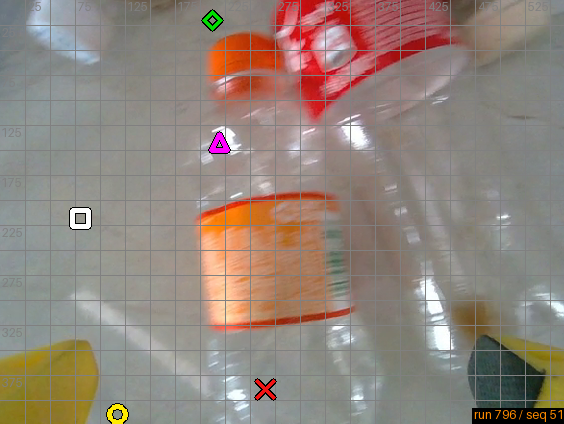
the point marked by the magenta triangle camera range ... 0.19 m
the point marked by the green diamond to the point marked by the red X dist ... 0.18 m
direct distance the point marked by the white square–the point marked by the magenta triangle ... 0.08 m
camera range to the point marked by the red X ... 0.17 m
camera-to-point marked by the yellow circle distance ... 0.18 m
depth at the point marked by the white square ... 0.19 m
